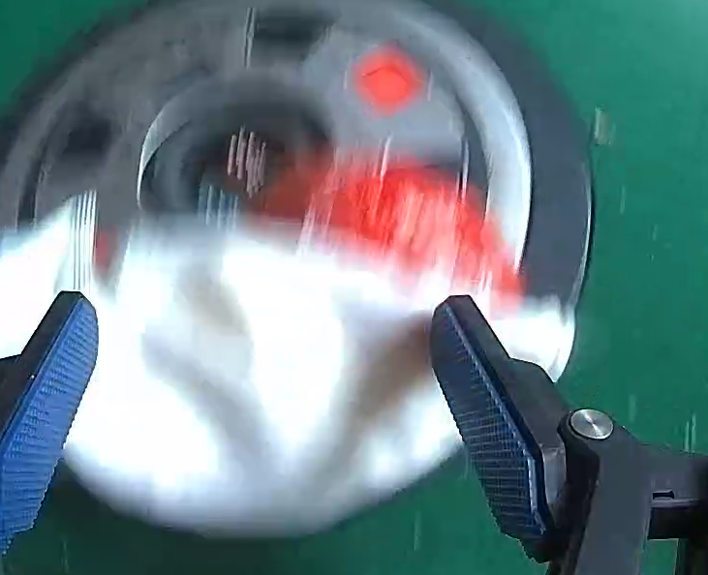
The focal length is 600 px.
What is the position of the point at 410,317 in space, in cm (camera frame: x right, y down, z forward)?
(1.3, 0.7, 13.4)

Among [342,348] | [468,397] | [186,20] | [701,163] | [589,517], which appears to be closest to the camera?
[589,517]

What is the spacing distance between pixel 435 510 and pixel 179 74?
180 millimetres

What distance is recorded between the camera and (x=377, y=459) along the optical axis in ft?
0.430

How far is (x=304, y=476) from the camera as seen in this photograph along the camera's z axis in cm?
12.9

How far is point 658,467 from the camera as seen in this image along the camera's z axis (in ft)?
0.260

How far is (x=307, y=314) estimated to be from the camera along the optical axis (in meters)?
0.132

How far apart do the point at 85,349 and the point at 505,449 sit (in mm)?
80

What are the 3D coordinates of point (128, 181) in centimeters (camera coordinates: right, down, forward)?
(-7.8, -3.5, 19.4)

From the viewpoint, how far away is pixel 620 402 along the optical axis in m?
0.151

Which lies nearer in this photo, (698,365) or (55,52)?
(698,365)

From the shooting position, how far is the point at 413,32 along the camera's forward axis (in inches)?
8.42

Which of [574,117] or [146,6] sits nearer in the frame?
[574,117]

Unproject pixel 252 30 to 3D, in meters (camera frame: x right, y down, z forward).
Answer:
(-0.040, -0.103, 0.222)

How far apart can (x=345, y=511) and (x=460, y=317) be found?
64 millimetres

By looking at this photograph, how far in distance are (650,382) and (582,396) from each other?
0.021 meters

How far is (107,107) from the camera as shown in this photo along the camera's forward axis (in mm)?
211

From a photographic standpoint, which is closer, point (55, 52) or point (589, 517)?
point (589, 517)

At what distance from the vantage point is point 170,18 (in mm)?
232

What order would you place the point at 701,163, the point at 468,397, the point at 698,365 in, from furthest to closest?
the point at 701,163, the point at 698,365, the point at 468,397

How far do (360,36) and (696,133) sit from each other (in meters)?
0.134

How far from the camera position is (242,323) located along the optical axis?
13.2 cm
